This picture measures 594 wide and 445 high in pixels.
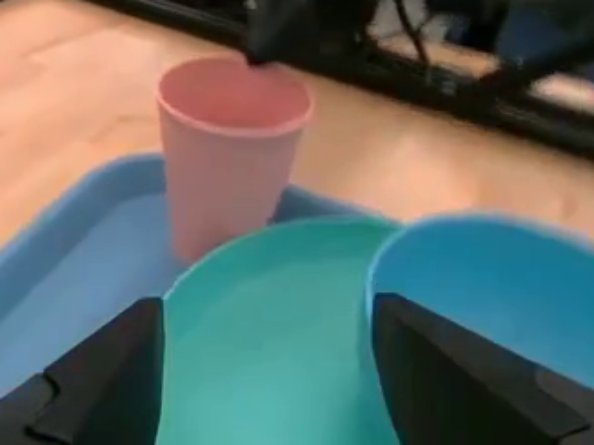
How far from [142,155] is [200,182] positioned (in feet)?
0.376

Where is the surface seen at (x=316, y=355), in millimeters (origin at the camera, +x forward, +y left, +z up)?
(295, -8, -65)

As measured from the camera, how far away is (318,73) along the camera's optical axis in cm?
58.2

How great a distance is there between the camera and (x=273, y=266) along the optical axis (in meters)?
0.326

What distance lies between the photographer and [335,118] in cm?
52.1

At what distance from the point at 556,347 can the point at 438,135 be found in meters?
0.263

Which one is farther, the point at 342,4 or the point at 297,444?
the point at 342,4

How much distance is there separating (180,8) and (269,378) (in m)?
0.481

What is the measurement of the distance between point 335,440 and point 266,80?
0.586 feet

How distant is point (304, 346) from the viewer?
11.73 inches

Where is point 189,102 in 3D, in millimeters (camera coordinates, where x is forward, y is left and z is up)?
(303, 57, 63)

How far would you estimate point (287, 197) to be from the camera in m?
0.390

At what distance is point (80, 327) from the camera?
290mm

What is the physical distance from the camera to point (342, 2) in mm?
316

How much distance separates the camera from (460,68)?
596 mm

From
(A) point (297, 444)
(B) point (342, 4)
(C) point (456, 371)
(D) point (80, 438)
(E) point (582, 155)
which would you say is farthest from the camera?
(E) point (582, 155)

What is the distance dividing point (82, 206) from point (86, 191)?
0.41 inches

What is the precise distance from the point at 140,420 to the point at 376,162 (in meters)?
0.411

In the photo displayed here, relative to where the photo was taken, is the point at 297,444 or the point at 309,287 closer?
the point at 297,444

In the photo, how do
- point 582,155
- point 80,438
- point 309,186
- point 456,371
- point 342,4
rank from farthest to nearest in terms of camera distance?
point 582,155 → point 309,186 → point 342,4 → point 456,371 → point 80,438

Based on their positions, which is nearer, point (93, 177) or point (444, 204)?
point (93, 177)

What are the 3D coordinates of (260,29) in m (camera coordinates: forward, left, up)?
(0.294, 0.019, 0.097)

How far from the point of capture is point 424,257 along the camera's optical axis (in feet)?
0.966
